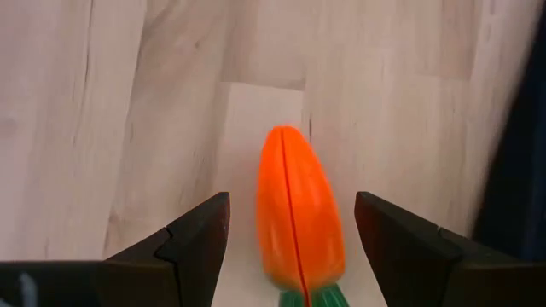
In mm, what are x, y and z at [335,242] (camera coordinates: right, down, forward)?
(27, 37, 118)

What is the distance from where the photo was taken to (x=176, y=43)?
0.150 m

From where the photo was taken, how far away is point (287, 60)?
0.150m

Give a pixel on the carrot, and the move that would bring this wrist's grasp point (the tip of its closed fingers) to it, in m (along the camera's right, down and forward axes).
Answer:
(300, 212), offset (0.002, 0.005, 0.008)

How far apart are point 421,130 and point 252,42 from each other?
0.103 meters

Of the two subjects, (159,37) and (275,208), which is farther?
(159,37)

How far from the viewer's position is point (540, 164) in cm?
14.4

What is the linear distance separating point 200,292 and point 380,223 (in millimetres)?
57

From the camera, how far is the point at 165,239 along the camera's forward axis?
0.067 meters

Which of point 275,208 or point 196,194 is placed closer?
point 275,208

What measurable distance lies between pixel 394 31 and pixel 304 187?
10.4 centimetres

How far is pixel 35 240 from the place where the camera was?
14.4 cm

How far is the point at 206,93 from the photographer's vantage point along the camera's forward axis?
5.81 inches

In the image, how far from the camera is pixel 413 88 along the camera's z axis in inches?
5.94

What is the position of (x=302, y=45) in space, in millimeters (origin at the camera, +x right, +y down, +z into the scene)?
(17, -60, 151)

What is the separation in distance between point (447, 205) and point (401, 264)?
9.0 centimetres

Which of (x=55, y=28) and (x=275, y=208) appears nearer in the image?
(x=275, y=208)

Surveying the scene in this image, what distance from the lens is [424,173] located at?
14.7cm
